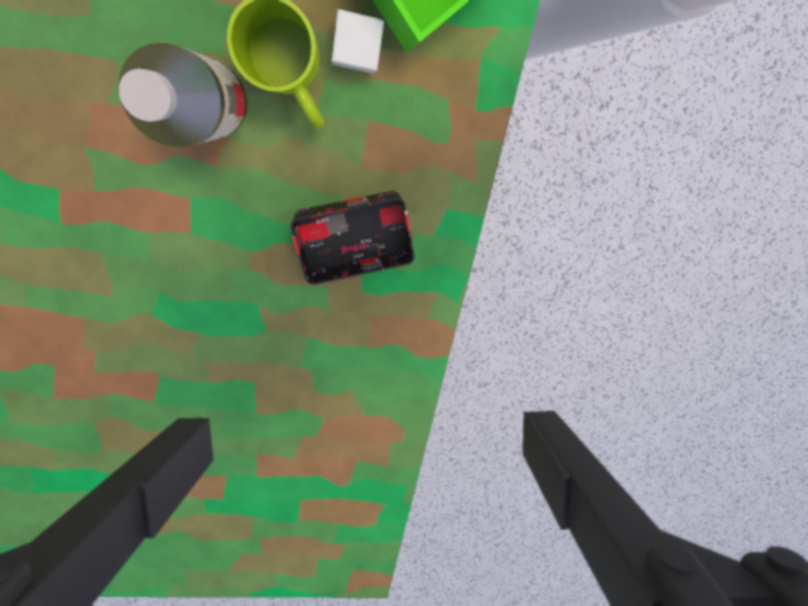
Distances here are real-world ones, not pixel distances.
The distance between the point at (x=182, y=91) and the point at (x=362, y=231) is 22.9cm.
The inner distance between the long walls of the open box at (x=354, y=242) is 6.7cm.
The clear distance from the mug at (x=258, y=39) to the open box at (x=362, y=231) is 7.6cm.
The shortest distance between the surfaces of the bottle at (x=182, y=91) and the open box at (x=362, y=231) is 9.5cm.
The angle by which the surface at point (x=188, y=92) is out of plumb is 34°.
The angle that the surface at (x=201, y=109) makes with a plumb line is 34°.
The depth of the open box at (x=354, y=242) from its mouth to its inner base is 4.2cm.
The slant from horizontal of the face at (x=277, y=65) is 0°.
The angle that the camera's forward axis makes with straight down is 24°.
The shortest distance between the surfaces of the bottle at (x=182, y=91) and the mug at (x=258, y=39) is 1.5cm.
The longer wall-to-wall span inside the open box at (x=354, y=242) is 11.1cm.
